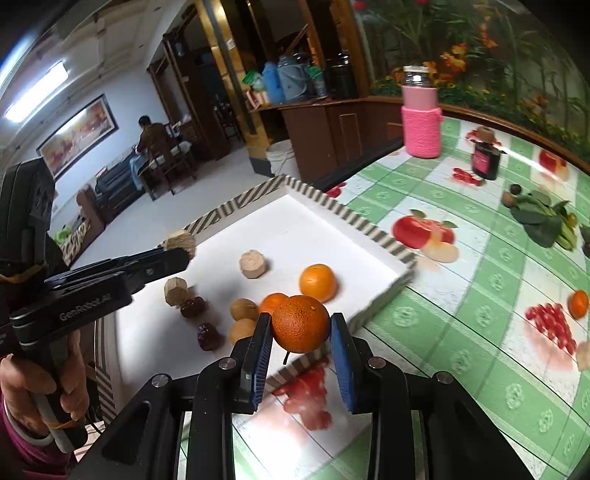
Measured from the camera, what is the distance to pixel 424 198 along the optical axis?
0.281 m

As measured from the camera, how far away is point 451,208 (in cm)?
25.5

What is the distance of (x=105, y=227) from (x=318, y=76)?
4.215 meters

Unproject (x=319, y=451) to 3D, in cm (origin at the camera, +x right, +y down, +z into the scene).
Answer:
(1.7, 13.7, 12.3)

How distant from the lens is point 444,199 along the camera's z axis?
0.270 m

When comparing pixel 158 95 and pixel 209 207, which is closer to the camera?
pixel 209 207

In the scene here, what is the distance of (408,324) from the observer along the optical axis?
176mm

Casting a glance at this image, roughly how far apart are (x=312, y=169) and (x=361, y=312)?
1.633 m

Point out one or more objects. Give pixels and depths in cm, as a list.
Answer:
- orange (300,323): 10.6 cm
- tablecloth (479,332): 14.6 cm

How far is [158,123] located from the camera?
7.284 ft

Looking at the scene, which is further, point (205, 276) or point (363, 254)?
point (205, 276)

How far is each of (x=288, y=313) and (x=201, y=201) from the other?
99.29 inches

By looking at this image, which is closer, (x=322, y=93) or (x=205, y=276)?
(x=205, y=276)

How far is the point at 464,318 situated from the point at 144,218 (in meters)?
3.349

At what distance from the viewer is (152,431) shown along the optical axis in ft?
0.135

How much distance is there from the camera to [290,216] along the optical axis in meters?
0.298

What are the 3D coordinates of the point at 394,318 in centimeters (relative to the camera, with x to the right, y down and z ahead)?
(8.6, 4.9, 18.4)

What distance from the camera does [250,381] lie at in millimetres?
71
